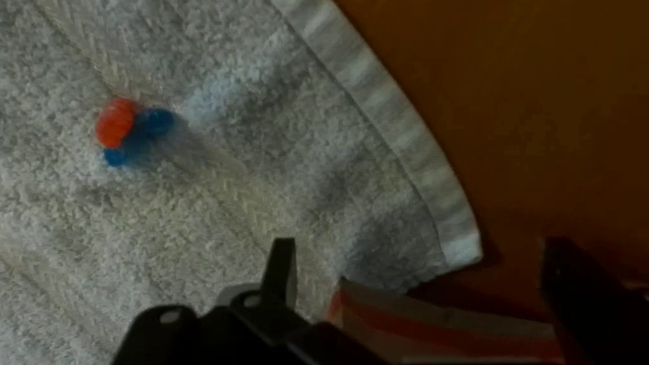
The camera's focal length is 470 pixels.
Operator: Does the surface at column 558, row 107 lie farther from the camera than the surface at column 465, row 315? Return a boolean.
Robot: false
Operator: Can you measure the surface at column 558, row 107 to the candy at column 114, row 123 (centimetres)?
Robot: 15.0 centimetres
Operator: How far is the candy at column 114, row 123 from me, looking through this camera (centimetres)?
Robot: 15.9 centimetres
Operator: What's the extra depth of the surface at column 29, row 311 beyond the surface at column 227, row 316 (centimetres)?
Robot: 9.8 centimetres
